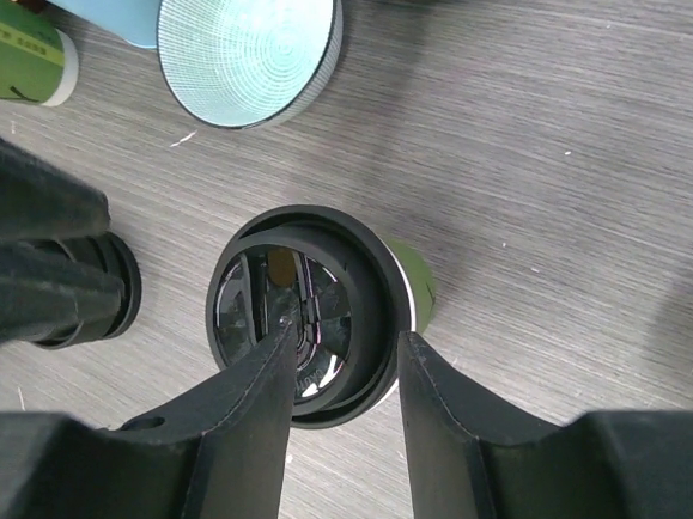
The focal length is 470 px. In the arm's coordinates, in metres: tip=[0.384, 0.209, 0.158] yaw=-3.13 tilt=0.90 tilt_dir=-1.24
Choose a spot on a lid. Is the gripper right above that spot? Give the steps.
Lid: pixel (329, 281)
Going straight down, the gripper lands at: (363, 336)
Offset right in the image ≈ -0.014 m
Offset up in the image ≈ 0.019 m
Image right, in the arm's axes = (cos(yaw), sin(yaw)) = (cos(-3.13), sin(-3.13)) = (-1.000, -0.012)
Image up, in the arm's axes = (-sin(yaw), cos(yaw)) = (0.012, -1.000)
Move = offset right * image right + offset up * image up = -0.014 * (-1.000, -0.012) + 0.019 * (0.012, -1.000) = (0.014, -0.019) m
Target = tip + move = (0.384, 0.209) + (0.014, -0.019) = (0.398, 0.190) m
Length of the move = sqrt(0.014^2 + (-0.019)^2) = 0.024 m
Lined up (within 0.02 m)? 0.024 >= 0.02, so no
